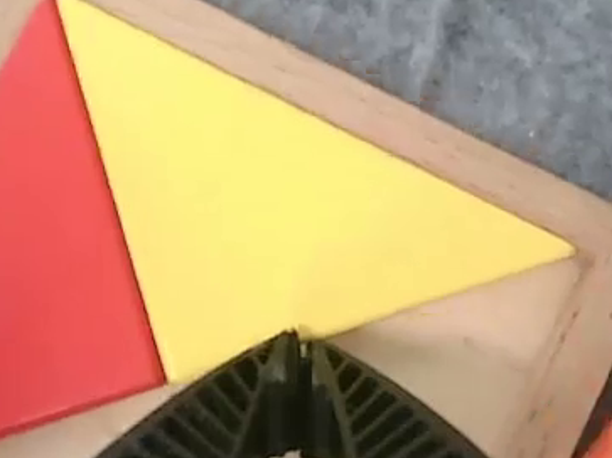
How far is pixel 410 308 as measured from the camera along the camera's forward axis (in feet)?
0.421

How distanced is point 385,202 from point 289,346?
29 millimetres

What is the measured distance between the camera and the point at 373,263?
0.128m

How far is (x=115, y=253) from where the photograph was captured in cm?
13.0

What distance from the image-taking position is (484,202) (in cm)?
12.8

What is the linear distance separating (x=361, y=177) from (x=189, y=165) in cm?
2.9

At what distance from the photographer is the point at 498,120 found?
0.437 ft

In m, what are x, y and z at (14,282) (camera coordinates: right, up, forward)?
(-0.049, -0.009, 0.130)

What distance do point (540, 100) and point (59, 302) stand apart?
0.089m

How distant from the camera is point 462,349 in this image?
127mm

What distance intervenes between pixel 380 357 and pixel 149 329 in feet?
0.128

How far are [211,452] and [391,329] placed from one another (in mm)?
42

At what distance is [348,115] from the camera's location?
0.131 m

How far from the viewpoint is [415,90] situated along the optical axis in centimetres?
13.4

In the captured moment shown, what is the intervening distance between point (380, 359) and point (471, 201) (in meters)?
0.031

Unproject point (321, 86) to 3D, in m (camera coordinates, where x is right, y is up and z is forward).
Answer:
(0.003, 0.025, 0.132)

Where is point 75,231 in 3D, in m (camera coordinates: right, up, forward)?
(-0.039, 0.000, 0.131)

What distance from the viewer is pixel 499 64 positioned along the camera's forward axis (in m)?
0.134
